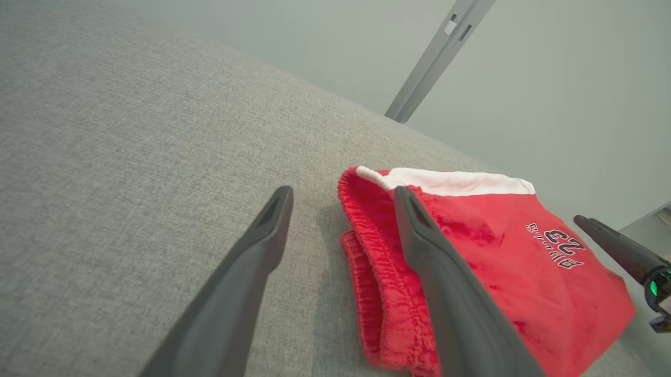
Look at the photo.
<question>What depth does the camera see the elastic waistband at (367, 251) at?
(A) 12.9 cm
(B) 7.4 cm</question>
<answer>A</answer>
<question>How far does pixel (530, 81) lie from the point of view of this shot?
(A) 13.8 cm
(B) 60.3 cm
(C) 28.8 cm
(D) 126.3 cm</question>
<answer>B</answer>
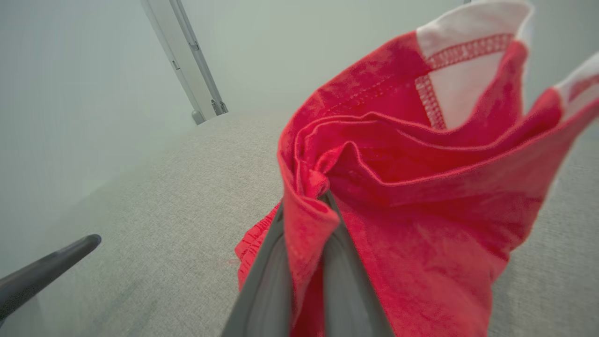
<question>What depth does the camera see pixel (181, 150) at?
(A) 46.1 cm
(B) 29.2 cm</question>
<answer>A</answer>
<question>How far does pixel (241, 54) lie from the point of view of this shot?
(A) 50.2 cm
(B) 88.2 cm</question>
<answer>B</answer>
